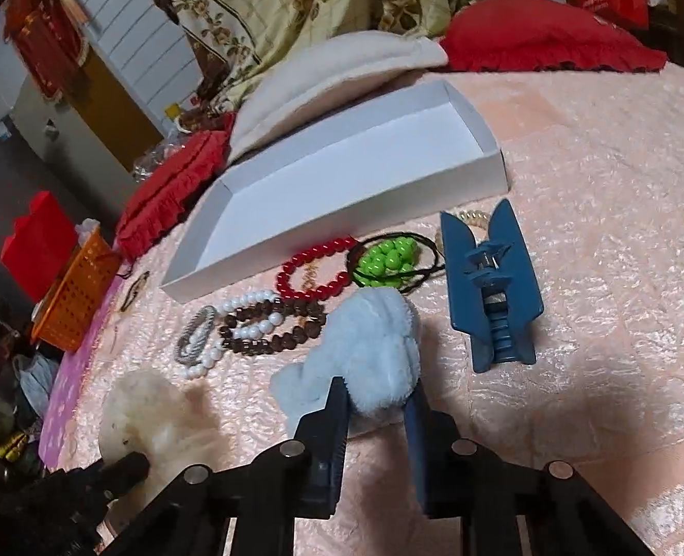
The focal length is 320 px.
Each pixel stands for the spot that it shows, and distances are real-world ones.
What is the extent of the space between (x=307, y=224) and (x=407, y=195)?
0.072 metres

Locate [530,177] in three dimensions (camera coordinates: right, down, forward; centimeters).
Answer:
(12.9, -7.4, 18.7)

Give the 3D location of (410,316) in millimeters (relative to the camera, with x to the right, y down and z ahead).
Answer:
(26, 15, 117)

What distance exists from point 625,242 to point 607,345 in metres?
0.067

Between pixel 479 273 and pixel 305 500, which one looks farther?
pixel 479 273

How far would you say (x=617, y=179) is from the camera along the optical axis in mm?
147

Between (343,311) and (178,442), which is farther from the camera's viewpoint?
(178,442)

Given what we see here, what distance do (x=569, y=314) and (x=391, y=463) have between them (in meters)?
0.109

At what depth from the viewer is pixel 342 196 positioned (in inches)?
10.97

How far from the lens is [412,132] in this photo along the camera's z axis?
303 millimetres

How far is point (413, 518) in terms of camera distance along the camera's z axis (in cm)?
10.1

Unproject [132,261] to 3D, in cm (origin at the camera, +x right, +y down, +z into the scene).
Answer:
(-45.5, -4.5, 58.2)

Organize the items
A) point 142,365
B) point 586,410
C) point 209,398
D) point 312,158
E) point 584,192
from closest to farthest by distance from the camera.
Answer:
point 586,410
point 584,192
point 209,398
point 142,365
point 312,158

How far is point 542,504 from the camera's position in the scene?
50mm

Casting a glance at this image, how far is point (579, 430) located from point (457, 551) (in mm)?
70

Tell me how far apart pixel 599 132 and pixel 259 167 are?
402 millimetres

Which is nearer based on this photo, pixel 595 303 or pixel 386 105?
pixel 595 303

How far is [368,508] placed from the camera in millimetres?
113

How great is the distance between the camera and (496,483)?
0.186 feet

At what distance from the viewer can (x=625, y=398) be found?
0.276 feet

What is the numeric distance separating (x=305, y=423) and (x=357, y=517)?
2.64 inches

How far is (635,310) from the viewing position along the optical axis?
101 mm

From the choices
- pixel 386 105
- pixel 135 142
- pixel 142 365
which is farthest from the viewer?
pixel 135 142
